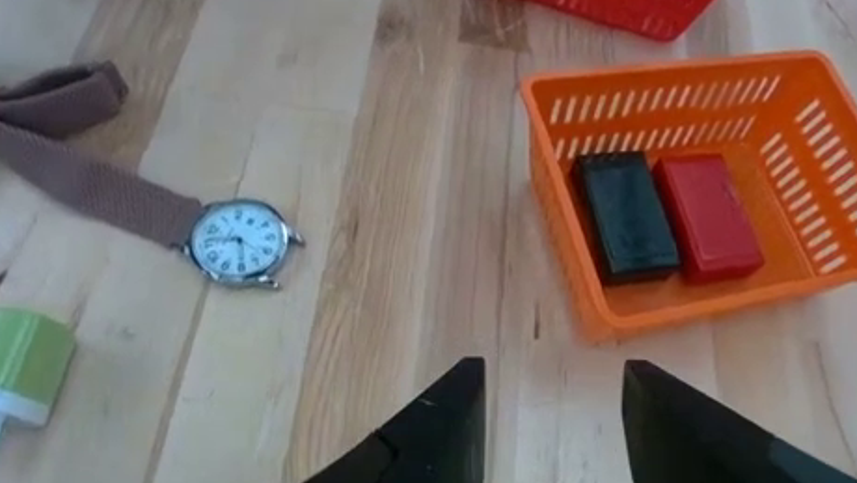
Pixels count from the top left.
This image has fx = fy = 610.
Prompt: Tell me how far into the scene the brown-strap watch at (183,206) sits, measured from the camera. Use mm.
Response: From the lens, the brown-strap watch at (183,206) is about 258 millimeters away.

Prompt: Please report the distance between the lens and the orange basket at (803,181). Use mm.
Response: In camera coordinates, the orange basket at (803,181) has a depth of 298 millimeters.

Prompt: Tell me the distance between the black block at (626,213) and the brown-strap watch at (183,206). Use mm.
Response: The segment joining the black block at (626,213) and the brown-strap watch at (183,206) has a length of 193 millimeters.

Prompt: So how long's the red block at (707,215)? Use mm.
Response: The actual length of the red block at (707,215) is close to 62 millimeters.

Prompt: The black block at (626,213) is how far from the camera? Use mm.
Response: The black block at (626,213) sits 274 millimeters from the camera.

